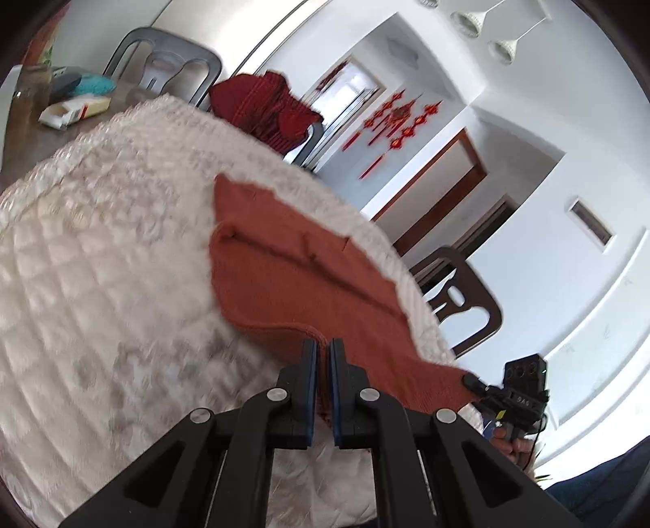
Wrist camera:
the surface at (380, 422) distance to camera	2.5 inches
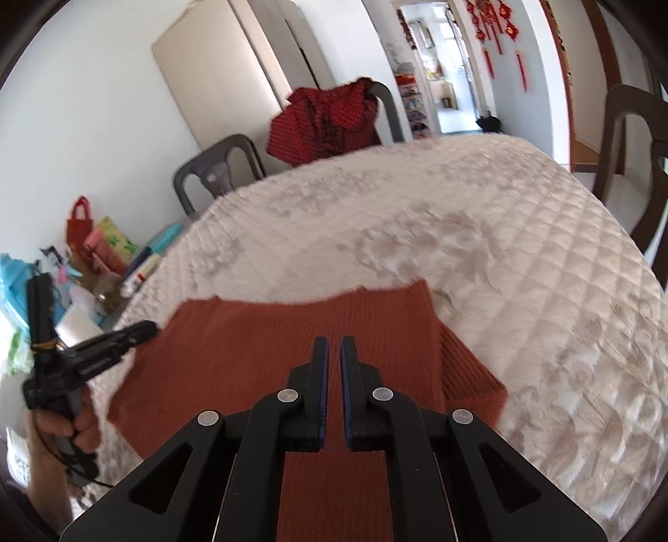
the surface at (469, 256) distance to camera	7.6 inches
